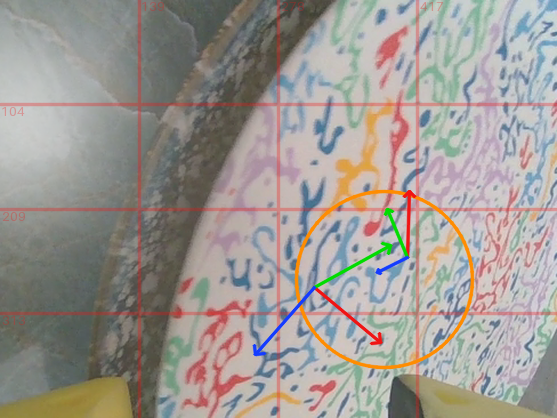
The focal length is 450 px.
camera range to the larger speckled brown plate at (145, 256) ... 0.091 metres
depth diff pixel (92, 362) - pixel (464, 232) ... -0.092 metres
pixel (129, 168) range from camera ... 0.102 metres
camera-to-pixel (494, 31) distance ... 0.151 metres
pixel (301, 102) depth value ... 0.103 metres
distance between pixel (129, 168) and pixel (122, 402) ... 0.052 metres
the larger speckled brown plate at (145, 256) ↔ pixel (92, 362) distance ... 0.024 metres
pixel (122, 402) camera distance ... 0.093 metres
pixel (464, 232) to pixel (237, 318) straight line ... 0.110 metres
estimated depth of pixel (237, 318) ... 0.109 metres
